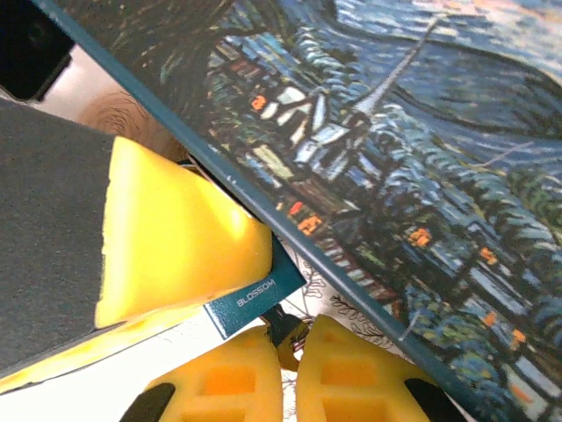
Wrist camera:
**Question:** At what distance from the camera does point (430,149) appear, in mm?
**Answer:** 57 mm.

**Question:** Work out how far point (50,82) is from point (289,302). [mm]
**Answer:** 116 mm.

**Question:** need distance point (430,149) to point (136,179)
[mm]
**Answer:** 52 mm.

**Question:** How far from point (21,68) is point (154,163), in mm?
**Answer:** 80 mm.

**Question:** Can you tell how far point (154,163) is from the camera, in mm?
**Answer:** 66 mm.

